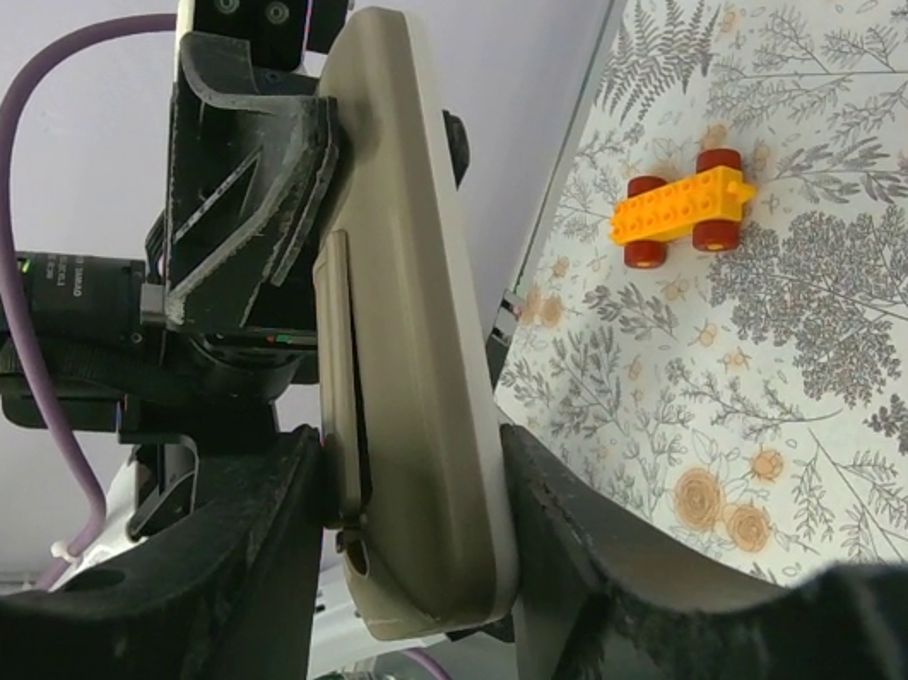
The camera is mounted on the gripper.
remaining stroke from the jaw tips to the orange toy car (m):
0.288
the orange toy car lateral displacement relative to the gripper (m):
0.173 to the right
